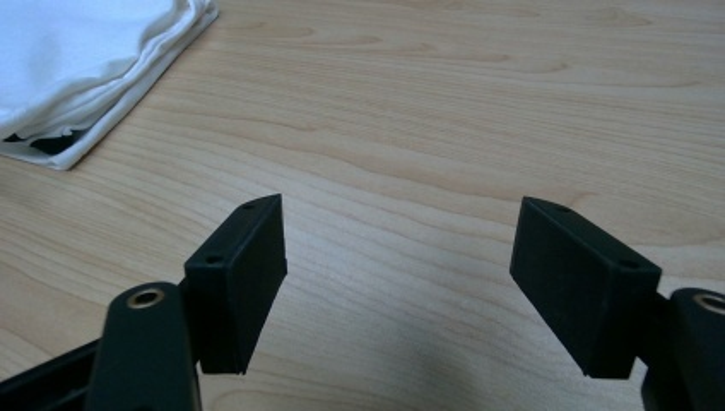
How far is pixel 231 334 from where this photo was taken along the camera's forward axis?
70 millimetres

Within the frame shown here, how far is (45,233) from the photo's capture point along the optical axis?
168 mm

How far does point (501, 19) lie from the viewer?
0.254 m

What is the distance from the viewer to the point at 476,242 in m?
0.150

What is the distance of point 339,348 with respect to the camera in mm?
128

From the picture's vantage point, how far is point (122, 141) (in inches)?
8.04

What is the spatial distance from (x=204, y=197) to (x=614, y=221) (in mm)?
179

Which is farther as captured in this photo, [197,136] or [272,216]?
[197,136]

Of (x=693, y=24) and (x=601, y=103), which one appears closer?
(x=601, y=103)

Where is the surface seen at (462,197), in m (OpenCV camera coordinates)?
(0.044, -0.003, 0.164)

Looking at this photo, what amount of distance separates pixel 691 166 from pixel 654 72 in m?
0.072

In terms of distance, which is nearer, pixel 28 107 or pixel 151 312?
pixel 151 312

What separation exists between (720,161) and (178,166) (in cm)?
25.4

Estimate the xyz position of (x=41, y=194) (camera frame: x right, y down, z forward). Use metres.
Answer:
(-0.160, -0.005, 0.184)

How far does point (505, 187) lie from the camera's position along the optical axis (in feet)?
0.542

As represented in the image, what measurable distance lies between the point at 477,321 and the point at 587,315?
0.061 meters

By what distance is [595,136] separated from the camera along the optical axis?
0.180m
